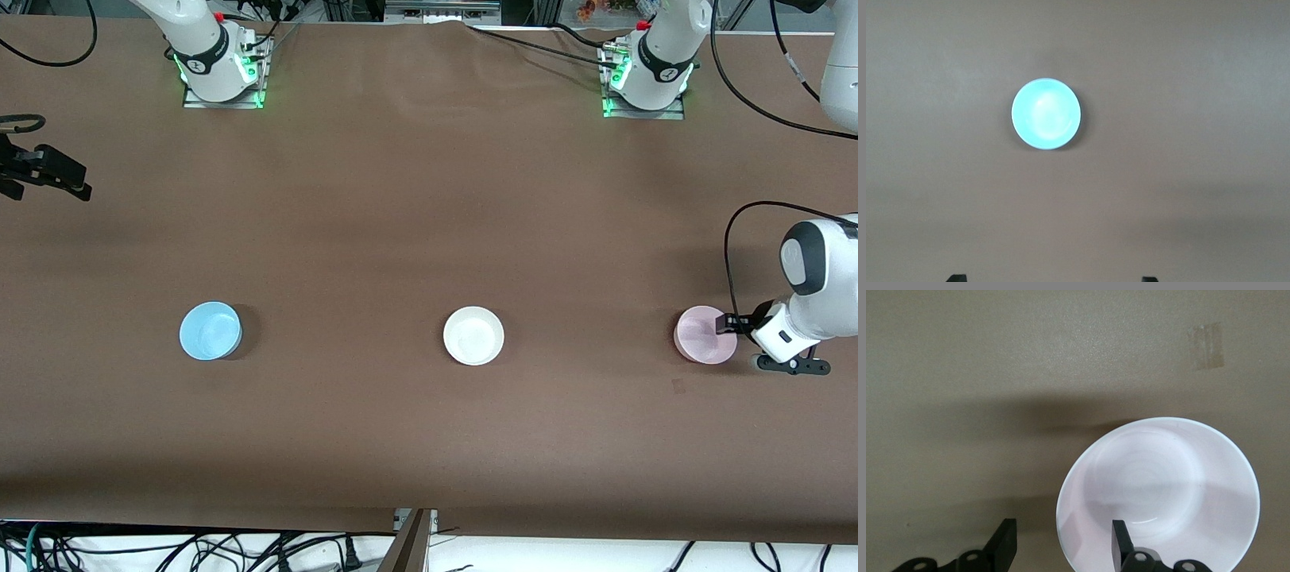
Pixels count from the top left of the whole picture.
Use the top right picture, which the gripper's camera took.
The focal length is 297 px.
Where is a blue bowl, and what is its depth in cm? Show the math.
Pixel: (1045, 114)
Opposite edges: (1046, 78), (1046, 149)
Apparent size = 149 - 78 = 71 px
Physical size: about 12.5 cm
Depth = focal length * physical size / apparent size = 297 * 12.5 / 71 = 52.3 cm
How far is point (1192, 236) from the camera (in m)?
0.59
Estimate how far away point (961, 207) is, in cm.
59.5
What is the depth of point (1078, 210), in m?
0.59
